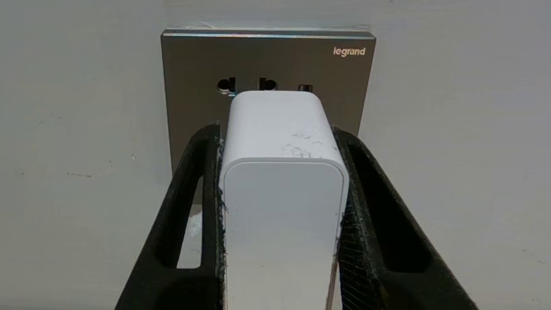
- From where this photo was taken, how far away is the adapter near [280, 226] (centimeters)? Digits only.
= 9.2
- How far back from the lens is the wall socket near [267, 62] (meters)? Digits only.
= 0.167
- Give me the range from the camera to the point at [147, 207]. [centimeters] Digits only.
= 20.5
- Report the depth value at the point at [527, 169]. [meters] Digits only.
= 0.213
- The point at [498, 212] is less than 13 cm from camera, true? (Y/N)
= N
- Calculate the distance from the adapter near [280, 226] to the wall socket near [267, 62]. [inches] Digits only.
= 3.6
